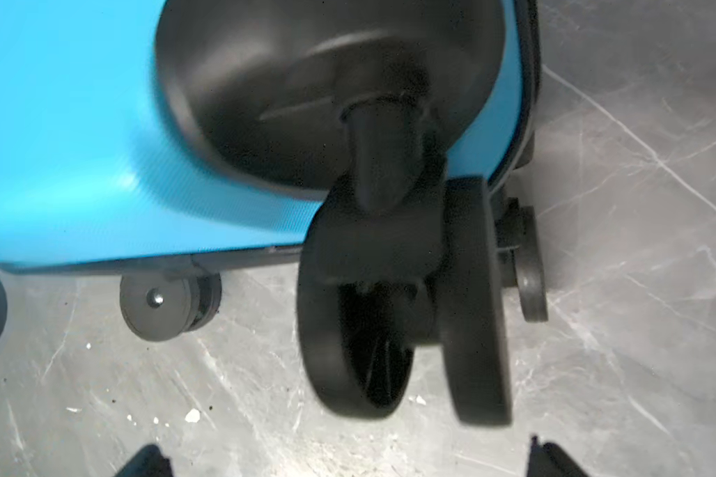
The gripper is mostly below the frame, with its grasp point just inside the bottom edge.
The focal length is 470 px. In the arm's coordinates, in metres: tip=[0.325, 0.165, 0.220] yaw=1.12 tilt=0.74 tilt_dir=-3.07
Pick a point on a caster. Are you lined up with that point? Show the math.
Caster: at (168, 308)
Where the gripper would land if it went straight down: (478, 341)
Offset right in the image ~ -0.201 m
Offset up in the image ~ 0.017 m
Image right, in the arm's axes = (cos(yaw), sin(yaw)) = (cos(1.12), sin(1.12)) = (0.436, 0.900)
Image up, in the arm's axes = (-sin(yaw), cos(yaw)) = (-0.900, 0.436)
Move = offset right * image right + offset up * image up = -0.201 * (0.436, 0.900) + 0.017 * (-0.900, 0.436) = (-0.103, -0.173) m
New position = tip + move = (0.325, 0.165) + (-0.103, -0.173) = (0.222, -0.008) m
Length of the move = sqrt((-0.103)**2 + (-0.173)**2) = 0.201 m
Lined up (within 0.02 m)? 0.201 >= 0.02, so no
